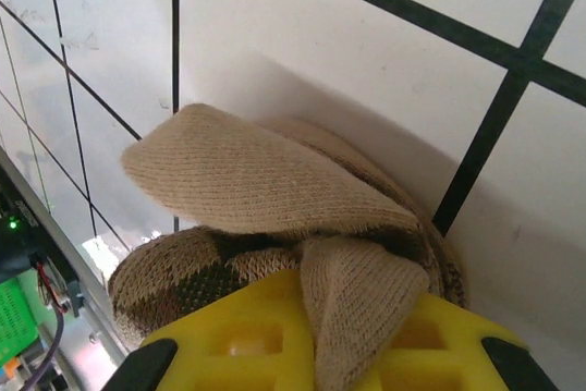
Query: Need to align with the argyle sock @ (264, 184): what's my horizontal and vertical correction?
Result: Left: 12 mm and up: 28 mm
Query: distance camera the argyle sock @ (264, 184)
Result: Approx. 80 mm
